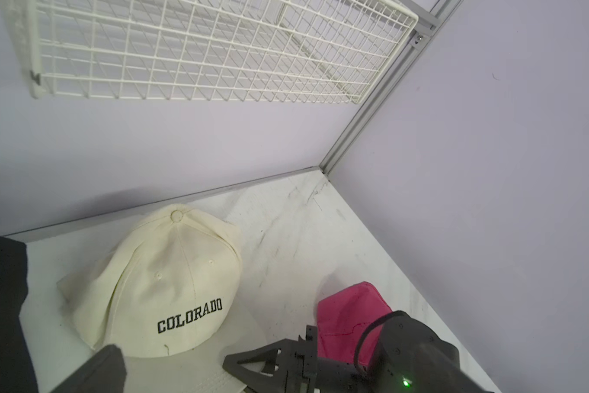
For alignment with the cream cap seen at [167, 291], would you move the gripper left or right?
Left.
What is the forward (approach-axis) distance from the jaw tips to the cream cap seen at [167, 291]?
19.6 cm.
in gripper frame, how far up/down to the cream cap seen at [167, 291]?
Down: 15.9 cm.
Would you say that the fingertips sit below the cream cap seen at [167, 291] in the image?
Yes.
